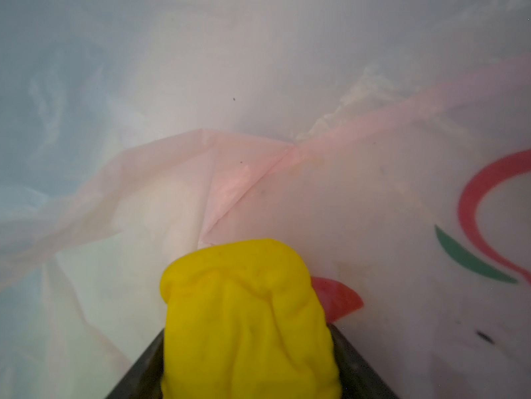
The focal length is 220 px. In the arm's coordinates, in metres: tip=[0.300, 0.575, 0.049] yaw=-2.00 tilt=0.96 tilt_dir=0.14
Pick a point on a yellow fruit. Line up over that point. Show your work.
Yellow fruit: pixel (249, 311)
Spot straight below the gripper: (242, 337)
Offset right in the picture ≈ 0.016 m
Offset up in the picture ≈ 0.012 m
Picture right, in the arm's axes = (cos(yaw), sin(yaw)) = (cos(-2.00), sin(-2.00)) = (-0.416, -0.909)
Picture up, in the arm's axes = (-sin(yaw), cos(yaw)) = (0.909, -0.416)
Move = offset right * picture right + offset up * picture up = 0.016 * (-0.416, -0.909) + 0.012 * (0.909, -0.416) = (0.004, -0.020) m
Target = tip + move = (0.300, 0.575) + (0.004, -0.020) = (0.304, 0.555) m
Distance to move = sqrt(0.004^2 + (-0.020)^2) = 0.02040 m
Lined up before moving (within 0.02 m)? 0.02040 >= 0.02, so no
